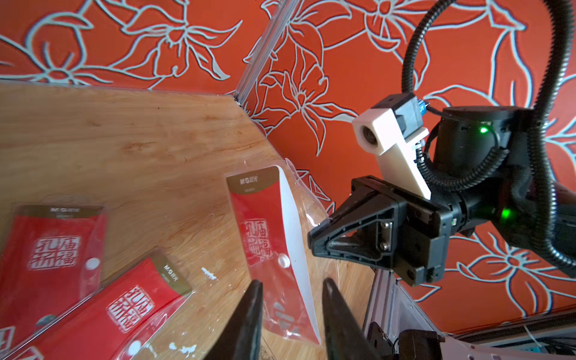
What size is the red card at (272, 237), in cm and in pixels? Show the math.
True size ≈ 15.3 cm
Opposite edges: (255, 171), (298, 339)
Size in the image = sqrt((298 - 255)^2 + (339 - 171)^2) = 173 px
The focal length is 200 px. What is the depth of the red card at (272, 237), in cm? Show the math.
Distance from the camera = focal length * true size / size in the image = 200 * 15.3 / 173 = 17.7 cm
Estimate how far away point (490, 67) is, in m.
0.42
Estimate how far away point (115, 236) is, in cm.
28.4
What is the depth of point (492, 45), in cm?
41.3
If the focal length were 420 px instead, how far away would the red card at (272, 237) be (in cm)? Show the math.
Distance from the camera = focal length * true size / size in the image = 420 * 15.3 / 173 = 37.1 cm
